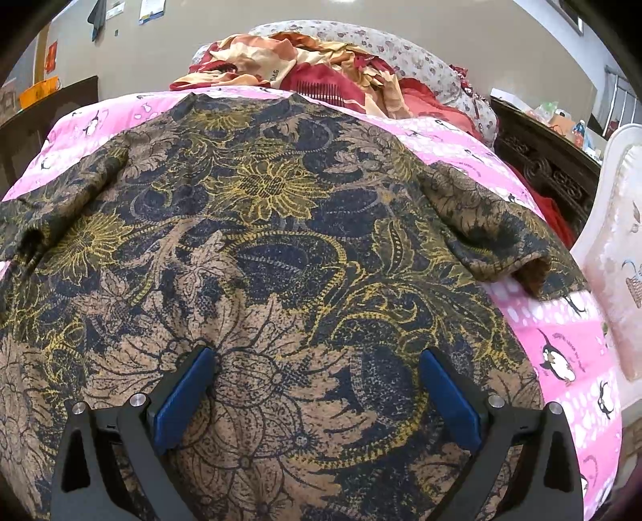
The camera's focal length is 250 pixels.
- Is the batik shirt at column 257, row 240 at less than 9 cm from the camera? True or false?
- False
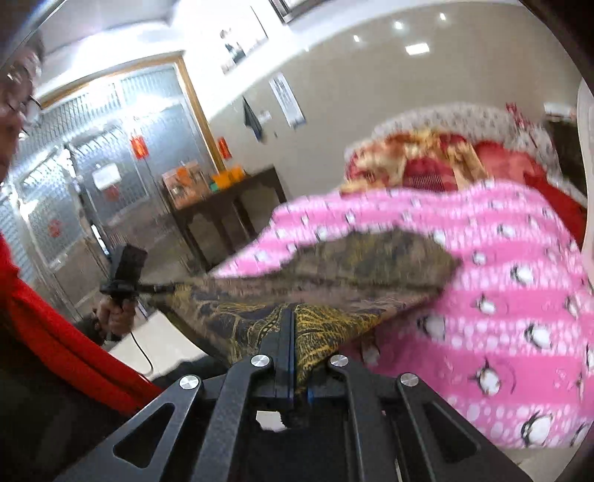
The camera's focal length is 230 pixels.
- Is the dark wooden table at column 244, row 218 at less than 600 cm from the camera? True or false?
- True
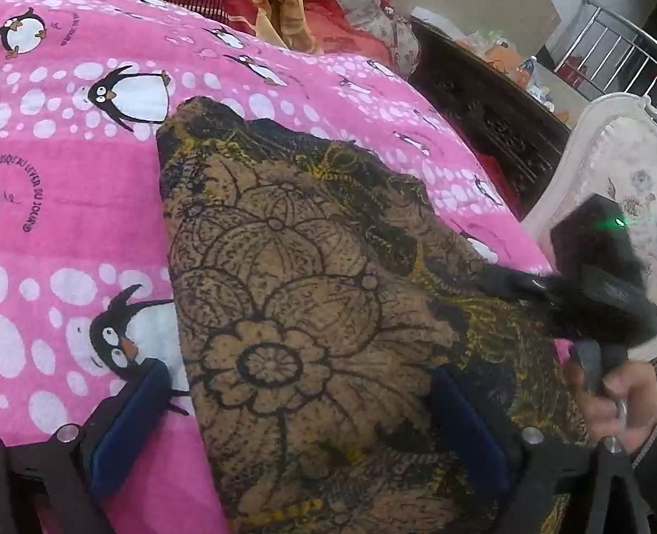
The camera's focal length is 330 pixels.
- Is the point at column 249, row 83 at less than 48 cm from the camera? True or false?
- True
